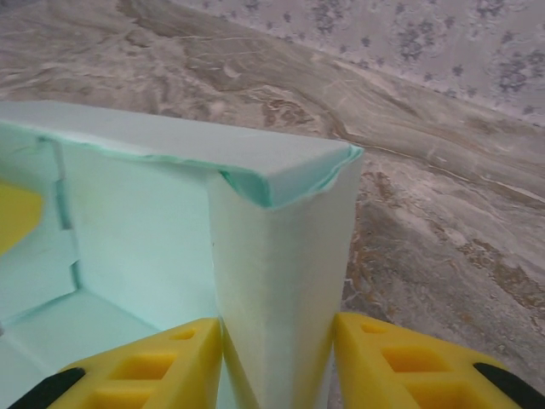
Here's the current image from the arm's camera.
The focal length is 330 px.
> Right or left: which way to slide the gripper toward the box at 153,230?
left
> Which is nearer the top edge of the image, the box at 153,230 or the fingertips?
the box at 153,230
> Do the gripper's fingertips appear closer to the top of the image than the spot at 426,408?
yes
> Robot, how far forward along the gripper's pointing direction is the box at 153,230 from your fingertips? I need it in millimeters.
47
